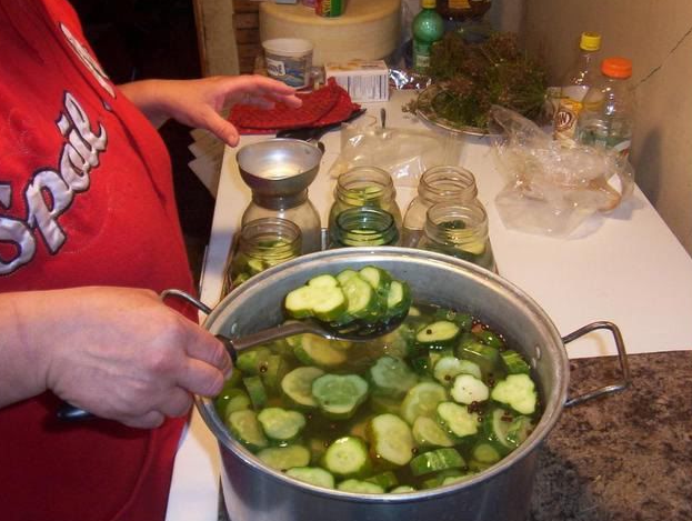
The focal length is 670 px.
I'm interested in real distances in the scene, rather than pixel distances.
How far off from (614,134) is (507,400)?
2.39ft

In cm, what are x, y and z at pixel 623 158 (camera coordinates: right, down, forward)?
(48, -18, 116)

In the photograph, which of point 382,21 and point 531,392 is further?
point 382,21

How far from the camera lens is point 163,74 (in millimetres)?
3837

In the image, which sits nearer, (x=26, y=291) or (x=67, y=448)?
(x=26, y=291)

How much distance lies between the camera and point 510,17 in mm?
2093

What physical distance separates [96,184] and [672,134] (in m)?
0.93

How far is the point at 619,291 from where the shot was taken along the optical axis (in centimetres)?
100

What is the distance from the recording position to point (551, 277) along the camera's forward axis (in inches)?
40.5

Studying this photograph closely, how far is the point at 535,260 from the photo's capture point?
1.07 m

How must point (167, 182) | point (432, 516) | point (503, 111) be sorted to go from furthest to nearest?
1. point (503, 111)
2. point (167, 182)
3. point (432, 516)

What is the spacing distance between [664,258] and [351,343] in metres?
0.61

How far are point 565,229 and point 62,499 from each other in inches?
33.4

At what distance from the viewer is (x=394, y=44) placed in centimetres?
185

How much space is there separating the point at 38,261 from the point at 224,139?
42 centimetres

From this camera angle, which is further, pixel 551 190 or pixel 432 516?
pixel 551 190

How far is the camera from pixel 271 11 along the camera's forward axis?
1791 mm

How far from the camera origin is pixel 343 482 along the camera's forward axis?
0.58 meters

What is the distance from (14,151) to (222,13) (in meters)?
1.81

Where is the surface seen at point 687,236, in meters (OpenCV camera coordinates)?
(0.57, -0.04, 1.11)

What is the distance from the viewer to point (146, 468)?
2.84 ft

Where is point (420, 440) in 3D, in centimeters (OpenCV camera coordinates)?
(7, 17, 62)

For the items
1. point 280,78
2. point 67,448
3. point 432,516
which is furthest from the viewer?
point 280,78
